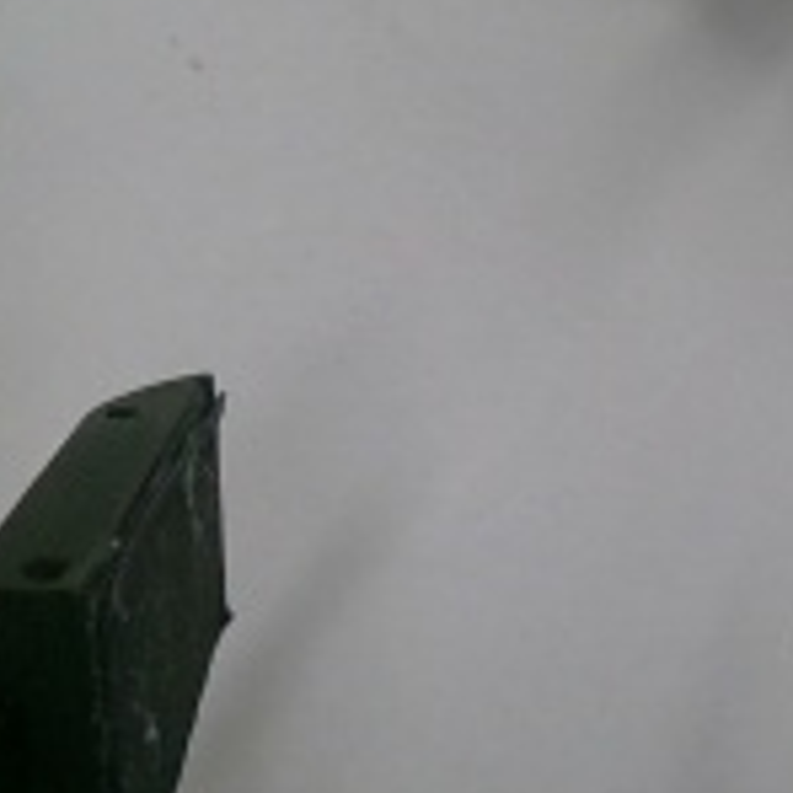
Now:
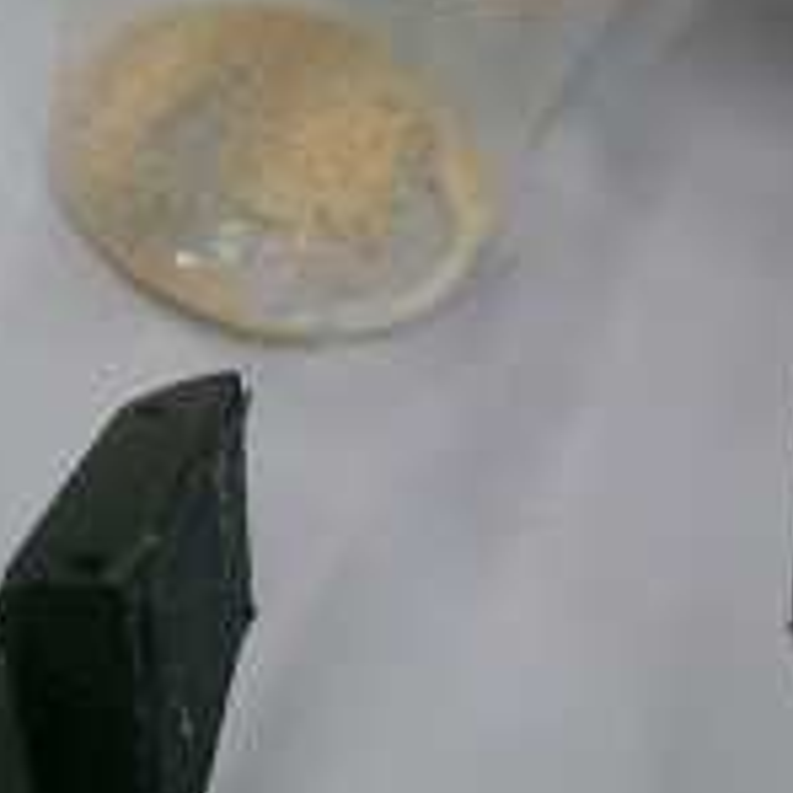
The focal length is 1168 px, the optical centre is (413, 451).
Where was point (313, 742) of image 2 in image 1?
[691, 549]
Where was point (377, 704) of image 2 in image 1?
[745, 527]
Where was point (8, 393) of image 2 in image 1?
[436, 216]
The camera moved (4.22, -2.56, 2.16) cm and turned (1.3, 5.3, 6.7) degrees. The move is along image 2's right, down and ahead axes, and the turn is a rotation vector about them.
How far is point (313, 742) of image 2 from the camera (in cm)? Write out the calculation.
Same point in image 1: (691, 549)
Lens distortion: small
Without the rotation = (691, 549) rotated by (-1.3, -5.3, -6.7) degrees = (590, 547)
Shift in x = 590 - 313 = 277 px
Pixels from centre = 590 - 413 = 177 px
Depth = (focal length * move right - pixels from centre * move ahead) / shift = (1168 * 4.22 - 177 * 2.16) / 277 = (4928.96 - 382.32) / 277 = 4546.64 / 277 = 16.4 cm
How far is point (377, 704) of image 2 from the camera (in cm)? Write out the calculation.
Same point in image 1: (745, 527)
Lens distortion: small
Without the rotation = (745, 527) rotated by (-1.3, -5.3, -6.7) degrees = (639, 519)
Shift in x = 639 - 377 = 262 px
Pixels from centre = 639 - 413 = 226 px
Depth = (focal length * move right - pixels from centre * move ahead) / shift = (1168 * 4.22 - 226 * 2.16) / 262 = (4928.96 - 488.16) / 262 = 4440.8 / 262 = 16.9 cm
